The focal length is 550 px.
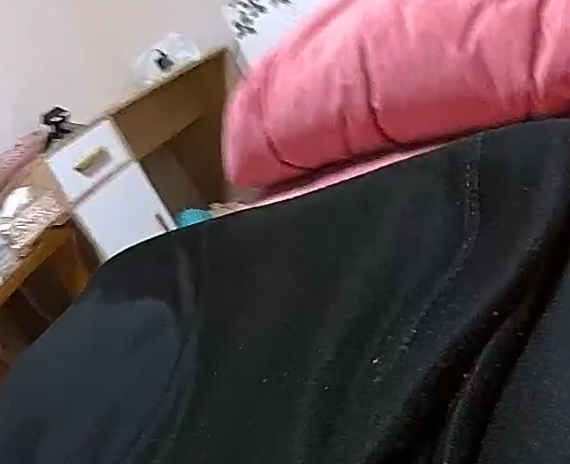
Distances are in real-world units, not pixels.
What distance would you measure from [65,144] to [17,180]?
16.7cm

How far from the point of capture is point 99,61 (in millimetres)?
2255

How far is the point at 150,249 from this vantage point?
27.7 cm

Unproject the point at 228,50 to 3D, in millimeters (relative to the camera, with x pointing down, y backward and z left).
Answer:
(-730, -2107, 257)

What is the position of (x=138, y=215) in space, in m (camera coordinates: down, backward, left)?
(-0.065, -1.609, 0.443)

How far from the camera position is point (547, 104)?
456mm

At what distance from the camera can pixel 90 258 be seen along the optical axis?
4.830ft

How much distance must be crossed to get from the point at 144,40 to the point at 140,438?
2.320 meters

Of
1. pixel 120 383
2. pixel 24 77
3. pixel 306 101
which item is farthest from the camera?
pixel 24 77

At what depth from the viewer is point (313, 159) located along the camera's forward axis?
0.643 m

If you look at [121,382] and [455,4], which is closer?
[121,382]

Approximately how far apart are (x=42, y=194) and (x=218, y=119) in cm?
101.0

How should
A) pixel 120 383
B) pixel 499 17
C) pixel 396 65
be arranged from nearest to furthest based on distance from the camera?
1. pixel 120 383
2. pixel 499 17
3. pixel 396 65

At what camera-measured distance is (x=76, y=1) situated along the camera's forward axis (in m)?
2.175

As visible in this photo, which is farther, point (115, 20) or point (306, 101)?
point (115, 20)

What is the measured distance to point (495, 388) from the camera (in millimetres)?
91

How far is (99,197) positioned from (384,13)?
1.167m

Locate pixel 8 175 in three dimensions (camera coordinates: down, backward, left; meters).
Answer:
(-0.223, -1.561, 0.881)

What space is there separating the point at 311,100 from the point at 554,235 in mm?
494

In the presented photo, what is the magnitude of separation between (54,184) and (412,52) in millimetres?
1175

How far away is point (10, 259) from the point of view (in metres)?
1.271

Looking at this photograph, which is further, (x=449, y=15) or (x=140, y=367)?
(x=449, y=15)

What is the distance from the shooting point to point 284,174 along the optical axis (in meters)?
0.684
